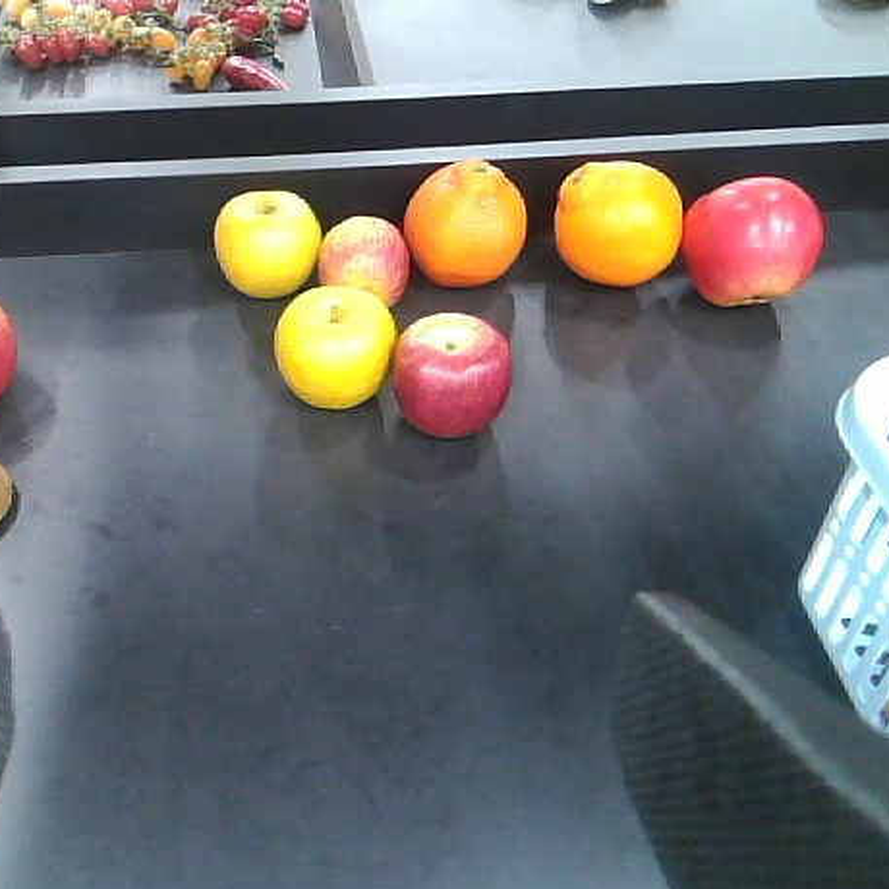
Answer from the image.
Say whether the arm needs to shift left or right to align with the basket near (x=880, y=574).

right

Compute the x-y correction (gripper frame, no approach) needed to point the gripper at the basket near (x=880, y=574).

right by 25.8 centimetres, then down by 15.5 centimetres

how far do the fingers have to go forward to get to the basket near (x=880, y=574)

about 27.6 centimetres

